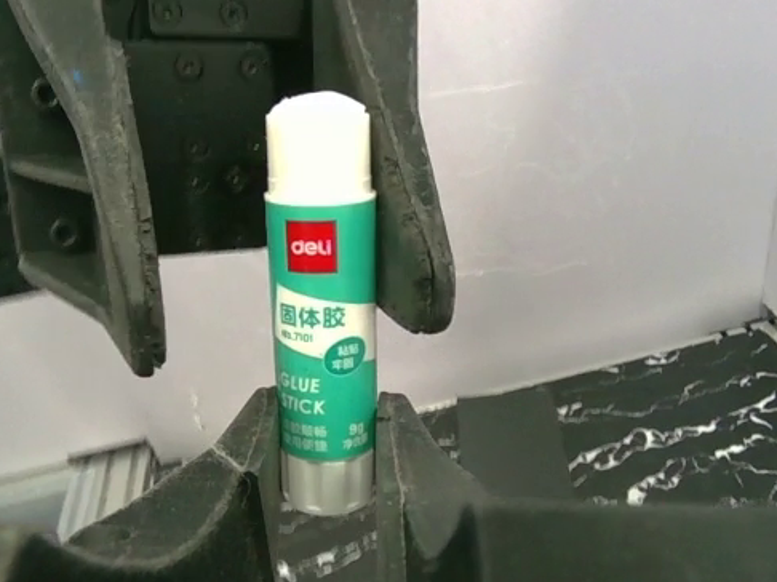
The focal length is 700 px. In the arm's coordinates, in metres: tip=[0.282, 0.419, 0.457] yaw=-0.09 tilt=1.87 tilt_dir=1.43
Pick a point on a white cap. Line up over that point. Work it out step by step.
White cap: pixel (318, 131)
Spot straight below the gripper: (332, 405)
Error right in the image ≈ 0.011 m, after correcting for the viewing angle (in raw pixels, the point is left of the landing spot)
Error up in the image ≈ -0.004 m
Image right, in the arm's axes = (cos(yaw), sin(yaw)) = (cos(-0.09), sin(-0.09)) = (0.996, -0.090)
Image up, in the arm's axes = (-sin(yaw), cos(yaw)) = (0.090, 0.996)
Move = error right * image right + error up * image up = 0.011 * (0.996, -0.090) + (-0.004) * (0.090, 0.996) = (0.011, -0.005) m
Goal = tip + move = (0.282, 0.419) + (0.011, -0.005) = (0.293, 0.414) m
Distance to move = sqrt(0.011^2 + (-0.005)^2) = 0.012 m
Lined up already (within 0.02 m)? 0.012 < 0.02, so yes
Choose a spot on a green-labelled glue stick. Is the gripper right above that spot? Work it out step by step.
Green-labelled glue stick: pixel (318, 200)
Spot straight below the gripper: (332, 405)
Error right in the image ≈ 0.009 m, after correcting for the viewing angle (in raw pixels, the point is left of the landing spot)
Error up in the image ≈ -0.007 m, after correcting for the viewing angle (in raw pixels, the point is above the landing spot)
Image right, in the arm's axes = (cos(yaw), sin(yaw)) = (cos(-0.09), sin(-0.09)) = (0.996, -0.090)
Image up, in the arm's axes = (-sin(yaw), cos(yaw)) = (0.090, 0.996)
Move = error right * image right + error up * image up = 0.009 * (0.996, -0.090) + (-0.007) * (0.090, 0.996) = (0.008, -0.008) m
Goal = tip + move = (0.282, 0.419) + (0.008, -0.008) = (0.290, 0.411) m
Distance to move = sqrt(0.008^2 + (-0.008)^2) = 0.011 m
Lined up (within 0.02 m)? 0.011 < 0.02, so yes
